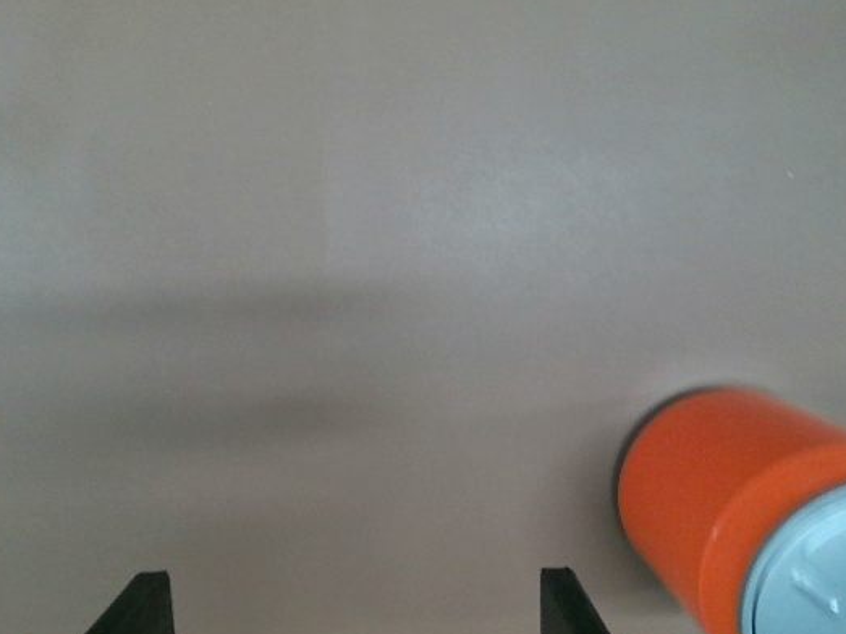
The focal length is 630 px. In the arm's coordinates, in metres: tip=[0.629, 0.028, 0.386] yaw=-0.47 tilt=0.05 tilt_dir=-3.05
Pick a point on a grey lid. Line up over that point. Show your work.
Grey lid: at (827, 594)
Spot straight below the gripper: (402, 353)
Error right in the picture ≈ 0.253 m
Error up in the picture ≈ -0.114 m
Picture right, in the arm's axes = (cos(yaw), sin(yaw)) = (cos(-0.47), sin(-0.47)) = (0.892, -0.453)
Picture up, in the arm's axes = (-sin(yaw), cos(yaw)) = (0.453, 0.892)
Move = error right × picture right + error up × picture up = 0.253 × (0.892, -0.453) + (-0.114) × (0.453, 0.892) = (0.174, -0.216) m
New position = tip + move = (0.629, 0.028) + (0.174, -0.216) = (0.803, -0.188) m
Distance to move = √(0.174² + (-0.216)²) = 0.277 m
Lined up already (within 0.02 m)? 0.277 ≥ 0.02, so no
